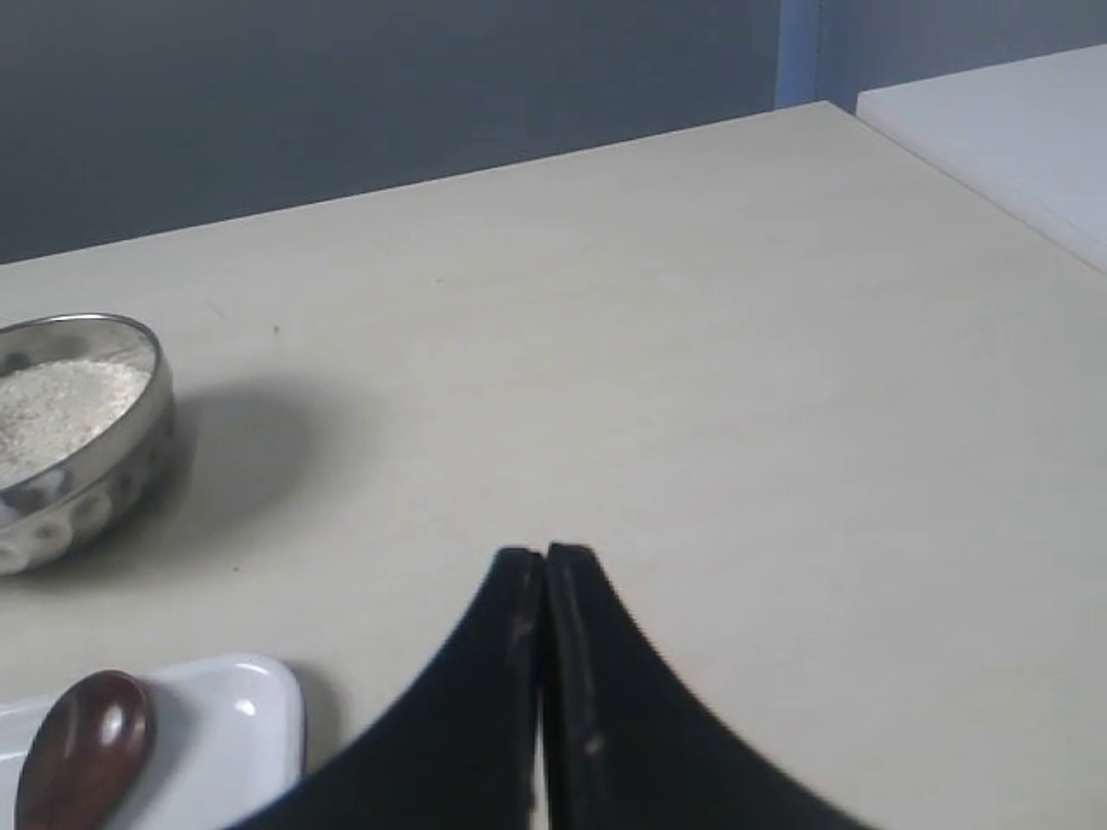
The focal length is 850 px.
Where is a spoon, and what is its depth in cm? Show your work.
Location: (90, 751)
Edges: (37, 734), (132, 782)
Size in the image = sqrt((132 - 37)^2 + (782 - 734)^2) = 106 px
True size: about 3.7 cm
Distance = focal length * true size / size in the image = 850 * 3.7 / 106 = 29.7 cm
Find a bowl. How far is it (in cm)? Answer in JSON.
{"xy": [66, 502], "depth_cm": 32.8}
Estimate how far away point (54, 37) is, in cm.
70.1
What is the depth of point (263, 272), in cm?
57.0
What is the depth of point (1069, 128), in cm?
56.9
